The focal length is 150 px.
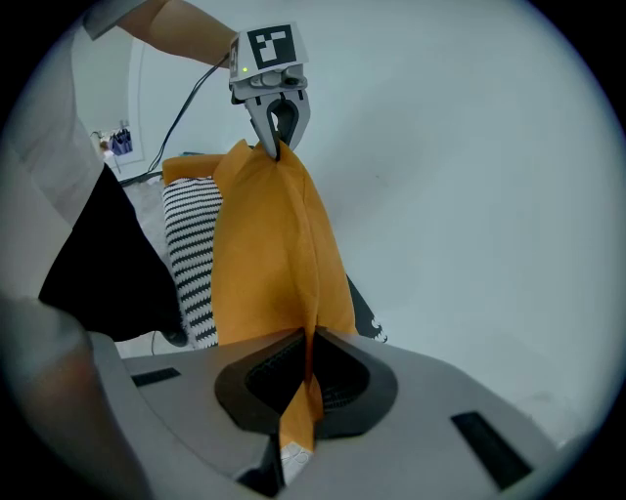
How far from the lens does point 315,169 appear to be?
640 mm

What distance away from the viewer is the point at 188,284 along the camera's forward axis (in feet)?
1.763

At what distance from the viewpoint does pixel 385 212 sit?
1.583 feet

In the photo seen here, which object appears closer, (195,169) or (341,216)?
(341,216)

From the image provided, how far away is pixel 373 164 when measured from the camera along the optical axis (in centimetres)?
45.8

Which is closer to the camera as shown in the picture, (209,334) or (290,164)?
(290,164)

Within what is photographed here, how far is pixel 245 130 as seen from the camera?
1.006 meters

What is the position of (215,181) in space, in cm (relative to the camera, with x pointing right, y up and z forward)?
(-71.4, 52.0, 90.3)

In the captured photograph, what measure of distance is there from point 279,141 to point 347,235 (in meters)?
0.481

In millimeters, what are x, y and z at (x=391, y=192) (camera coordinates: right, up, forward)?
(267, 202, 447)

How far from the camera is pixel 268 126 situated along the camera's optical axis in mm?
172

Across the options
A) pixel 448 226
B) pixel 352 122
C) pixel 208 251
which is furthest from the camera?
pixel 208 251

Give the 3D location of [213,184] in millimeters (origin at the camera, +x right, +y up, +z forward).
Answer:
(-726, 496, 900)

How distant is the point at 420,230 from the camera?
0.413m

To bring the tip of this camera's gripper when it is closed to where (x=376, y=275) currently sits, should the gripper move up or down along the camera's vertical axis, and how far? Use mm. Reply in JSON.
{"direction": "down", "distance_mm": 46}

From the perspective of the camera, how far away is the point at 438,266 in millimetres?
390

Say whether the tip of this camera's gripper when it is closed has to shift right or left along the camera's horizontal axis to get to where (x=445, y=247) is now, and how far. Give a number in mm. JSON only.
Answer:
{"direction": "right", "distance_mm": 415}

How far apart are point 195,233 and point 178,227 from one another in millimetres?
114

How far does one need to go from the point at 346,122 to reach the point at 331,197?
1.055 feet

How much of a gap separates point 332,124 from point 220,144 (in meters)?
1.376

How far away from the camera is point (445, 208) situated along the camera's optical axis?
1.111 ft

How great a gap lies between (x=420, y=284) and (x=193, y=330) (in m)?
0.897

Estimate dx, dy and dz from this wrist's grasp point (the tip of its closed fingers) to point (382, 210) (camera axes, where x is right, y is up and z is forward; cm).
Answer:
(25.6, 20.2, 38.1)

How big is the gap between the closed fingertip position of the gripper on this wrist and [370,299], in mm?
594

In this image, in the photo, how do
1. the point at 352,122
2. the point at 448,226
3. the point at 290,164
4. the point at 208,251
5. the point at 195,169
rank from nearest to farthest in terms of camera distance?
the point at 290,164
the point at 448,226
the point at 352,122
the point at 208,251
the point at 195,169

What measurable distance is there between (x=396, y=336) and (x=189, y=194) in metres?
1.412

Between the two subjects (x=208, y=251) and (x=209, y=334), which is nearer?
(x=209, y=334)
